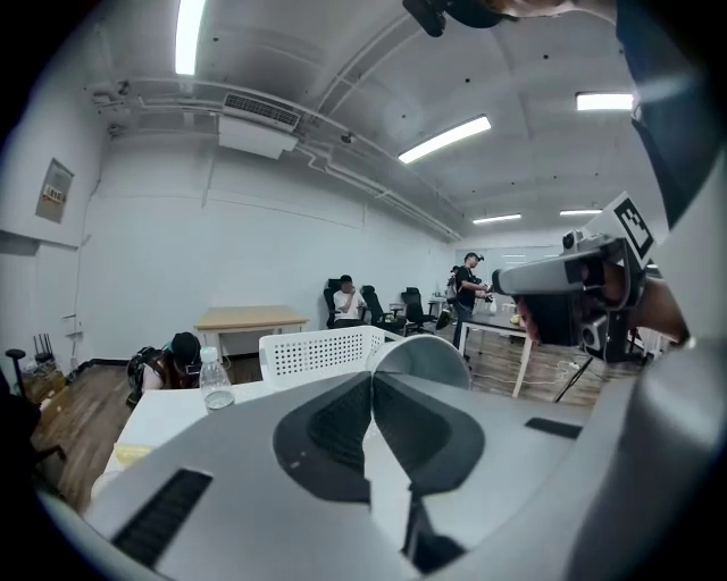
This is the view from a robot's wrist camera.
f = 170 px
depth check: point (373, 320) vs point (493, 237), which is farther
point (493, 237)
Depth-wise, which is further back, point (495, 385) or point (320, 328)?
point (320, 328)
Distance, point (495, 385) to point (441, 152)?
12.6 ft
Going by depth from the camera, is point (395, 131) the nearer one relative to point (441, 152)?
yes
